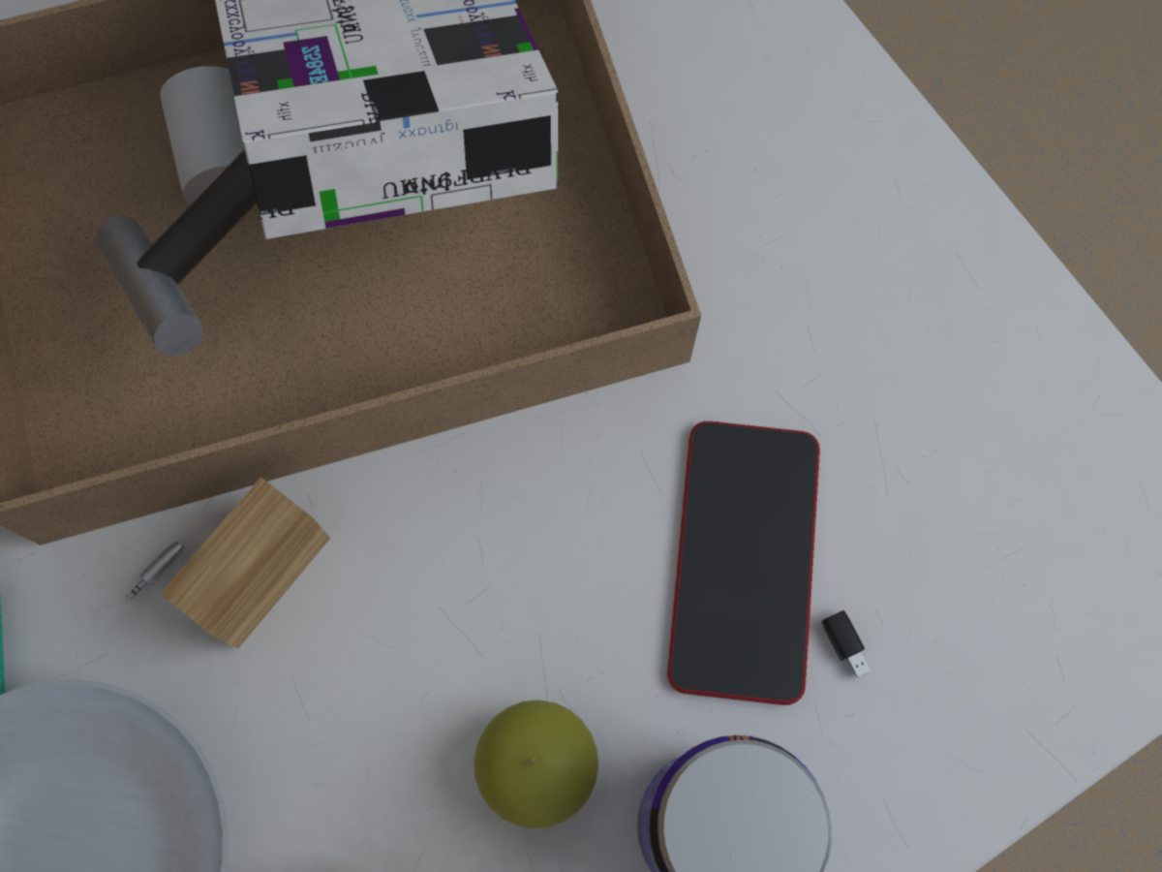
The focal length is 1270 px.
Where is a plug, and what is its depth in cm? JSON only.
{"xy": [845, 641], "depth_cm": 71.4}
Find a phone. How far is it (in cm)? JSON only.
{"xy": [745, 564], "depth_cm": 73.2}
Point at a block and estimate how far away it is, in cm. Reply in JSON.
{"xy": [247, 564], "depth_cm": 68.4}
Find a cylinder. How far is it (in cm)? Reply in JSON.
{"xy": [201, 126], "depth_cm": 76.1}
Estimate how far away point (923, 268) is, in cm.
79.5
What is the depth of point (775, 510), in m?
0.74
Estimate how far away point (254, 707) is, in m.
0.72
